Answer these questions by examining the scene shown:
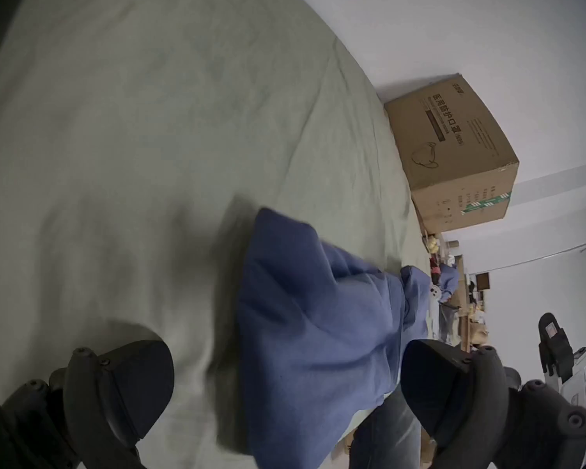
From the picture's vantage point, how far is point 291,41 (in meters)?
0.23

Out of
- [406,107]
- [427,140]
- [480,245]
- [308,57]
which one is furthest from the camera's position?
[480,245]

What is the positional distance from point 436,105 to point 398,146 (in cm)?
31.7

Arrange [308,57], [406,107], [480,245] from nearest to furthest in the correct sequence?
[308,57]
[406,107]
[480,245]

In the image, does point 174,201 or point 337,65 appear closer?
point 174,201

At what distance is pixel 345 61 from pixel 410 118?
57.9cm

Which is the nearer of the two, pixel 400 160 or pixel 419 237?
pixel 419 237

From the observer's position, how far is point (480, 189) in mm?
698

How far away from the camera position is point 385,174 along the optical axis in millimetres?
429

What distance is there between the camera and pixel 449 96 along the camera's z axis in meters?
0.76

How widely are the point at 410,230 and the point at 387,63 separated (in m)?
0.86

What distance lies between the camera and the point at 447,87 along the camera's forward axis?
77.6 centimetres

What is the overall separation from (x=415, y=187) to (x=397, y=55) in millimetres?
658

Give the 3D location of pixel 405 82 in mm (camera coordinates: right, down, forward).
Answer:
(589, -790, 878)

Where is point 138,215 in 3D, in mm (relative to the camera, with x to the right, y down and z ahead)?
(-67, -8, 81)

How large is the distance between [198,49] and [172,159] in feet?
0.32

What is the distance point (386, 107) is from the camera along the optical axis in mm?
991

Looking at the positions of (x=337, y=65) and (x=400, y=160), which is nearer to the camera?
(x=337, y=65)

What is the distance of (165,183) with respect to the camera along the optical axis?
94 millimetres

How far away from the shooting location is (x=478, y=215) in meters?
0.88

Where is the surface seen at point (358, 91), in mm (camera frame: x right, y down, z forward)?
(167, -358, 467)

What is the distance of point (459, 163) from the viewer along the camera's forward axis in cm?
68.4

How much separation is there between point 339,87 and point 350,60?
44.1 cm
